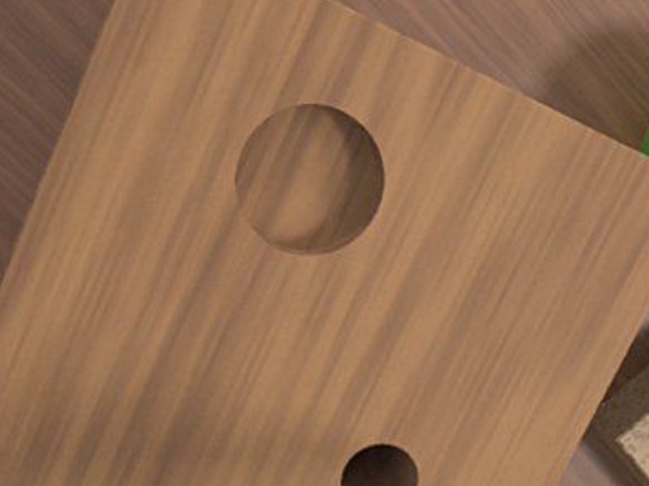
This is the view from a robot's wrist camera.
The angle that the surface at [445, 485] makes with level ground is 0°.
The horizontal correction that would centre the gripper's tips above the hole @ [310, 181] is 58mm.
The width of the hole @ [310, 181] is 24mm.
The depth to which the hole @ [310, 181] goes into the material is 6mm.
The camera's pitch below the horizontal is 78°.
